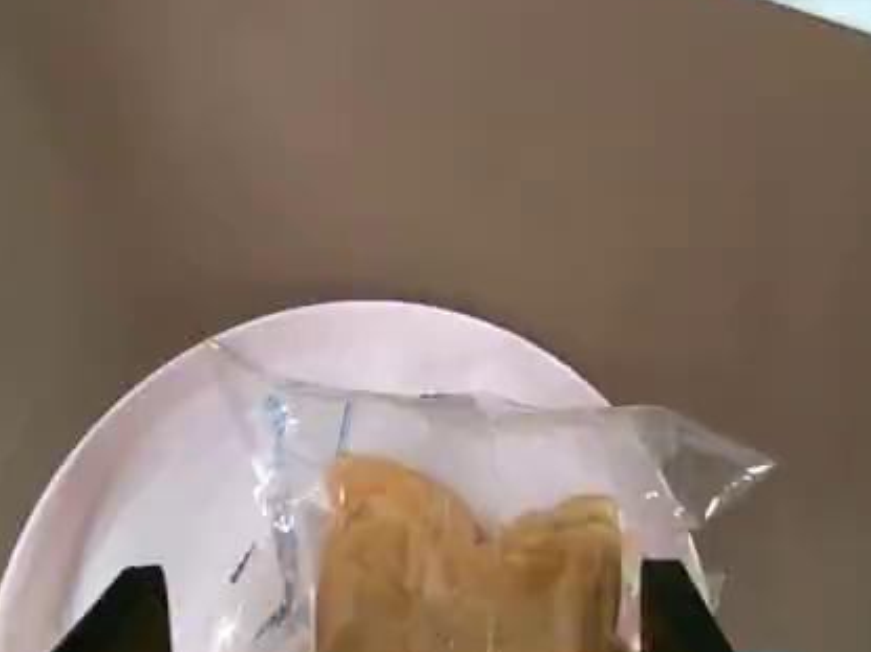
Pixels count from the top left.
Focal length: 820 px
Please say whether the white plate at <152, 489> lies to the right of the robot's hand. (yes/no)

No.

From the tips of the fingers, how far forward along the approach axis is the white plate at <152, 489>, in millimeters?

The white plate at <152, 489> is 67 mm ahead.

